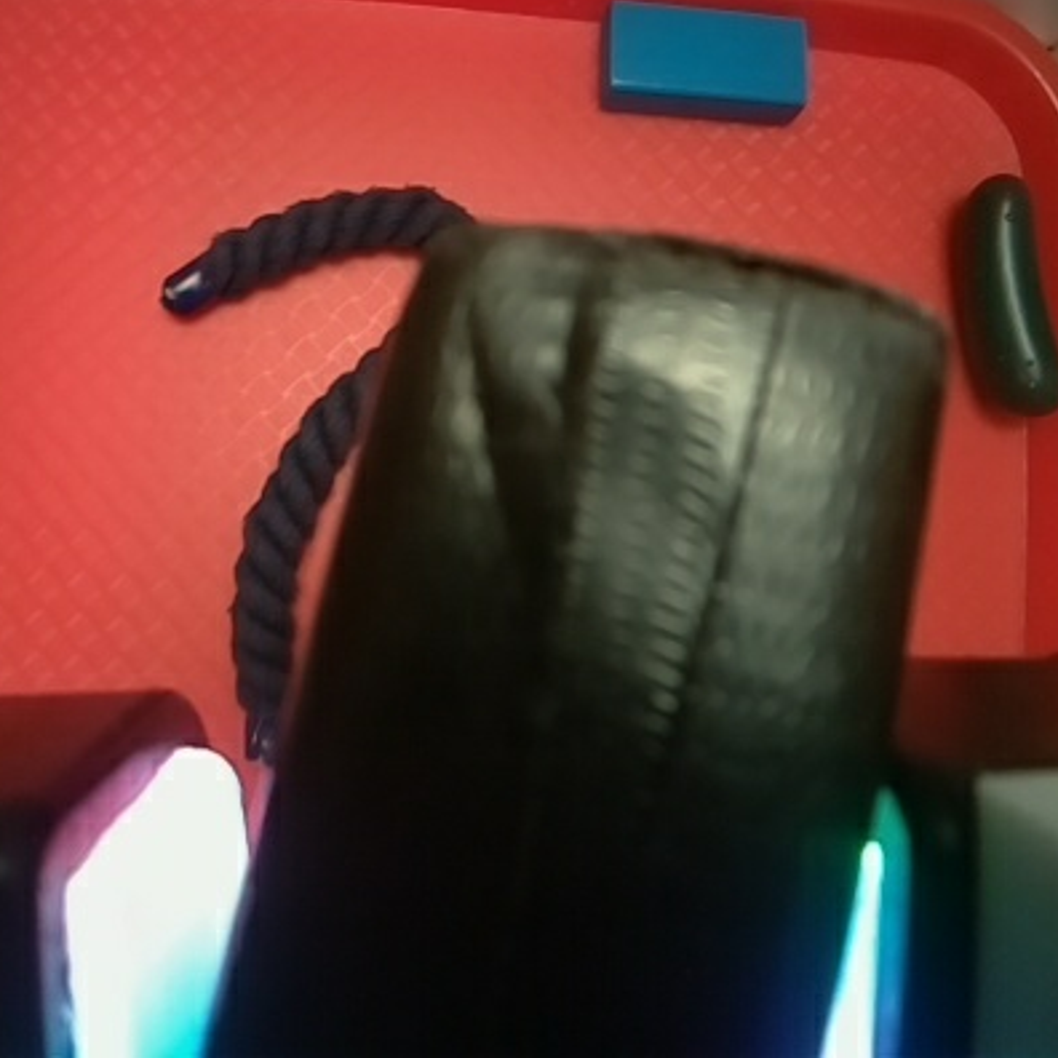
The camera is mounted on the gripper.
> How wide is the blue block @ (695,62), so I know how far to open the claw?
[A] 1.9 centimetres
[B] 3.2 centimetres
[B] 3.2 centimetres
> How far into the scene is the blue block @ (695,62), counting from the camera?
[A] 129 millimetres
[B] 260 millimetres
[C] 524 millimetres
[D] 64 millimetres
[B] 260 millimetres
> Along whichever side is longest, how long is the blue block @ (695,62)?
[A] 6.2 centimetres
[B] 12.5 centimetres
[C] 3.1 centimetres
[A] 6.2 centimetres
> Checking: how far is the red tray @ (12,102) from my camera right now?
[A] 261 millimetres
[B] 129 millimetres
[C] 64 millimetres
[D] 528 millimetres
[A] 261 millimetres
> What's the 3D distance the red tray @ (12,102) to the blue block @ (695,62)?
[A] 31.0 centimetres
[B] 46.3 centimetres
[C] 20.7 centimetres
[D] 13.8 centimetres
[C] 20.7 centimetres
